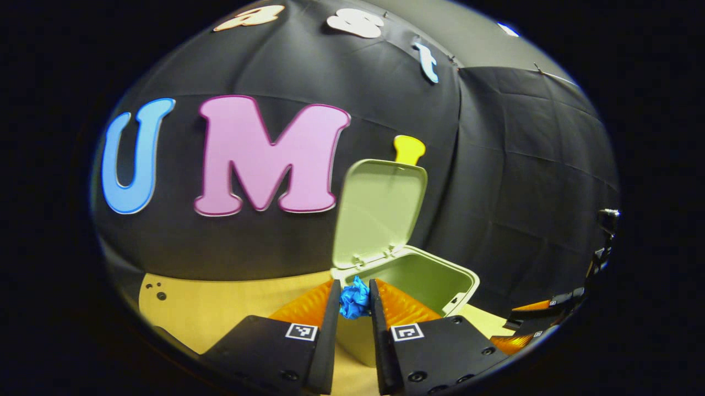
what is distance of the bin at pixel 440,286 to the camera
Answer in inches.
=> 11.2
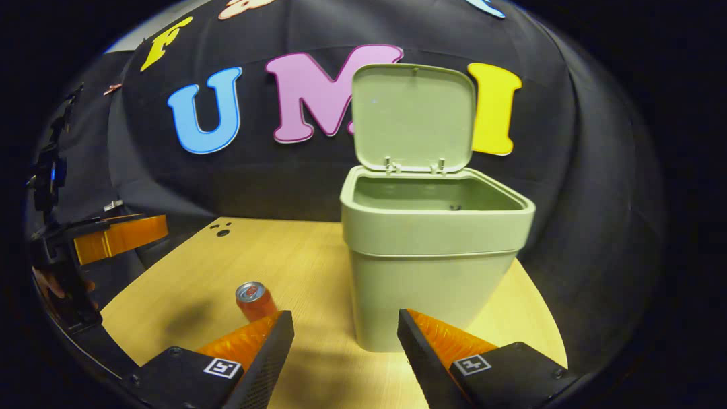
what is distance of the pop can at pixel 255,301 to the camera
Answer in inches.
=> 10.2
